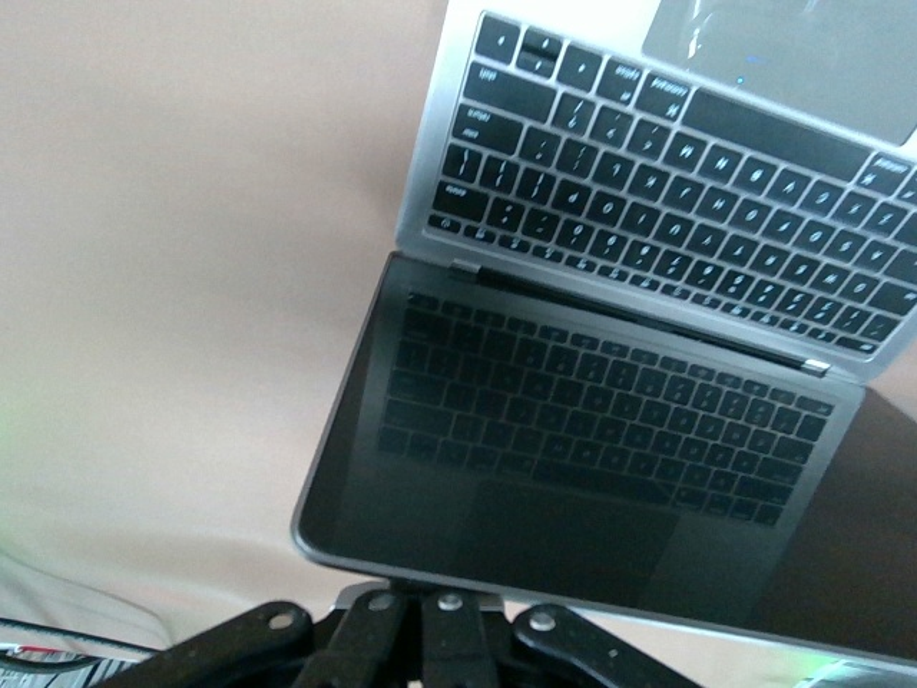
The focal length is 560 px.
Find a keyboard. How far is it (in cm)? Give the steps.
Location: (593, 164)
Edge pixels: (660, 293), (717, 95)
Apparent span = sqrt((717 - 660)^2 + (293 - 95)^2) = 206 px
Actual span: about 10.1 cm
Distance = focal length * actual span / apparent span = 560 * 10.1 / 206 = 27.5 cm
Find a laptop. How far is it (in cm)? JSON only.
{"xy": [645, 300], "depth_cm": 30.7}
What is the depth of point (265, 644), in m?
0.102
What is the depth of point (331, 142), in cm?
26.9
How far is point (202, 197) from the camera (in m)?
0.286
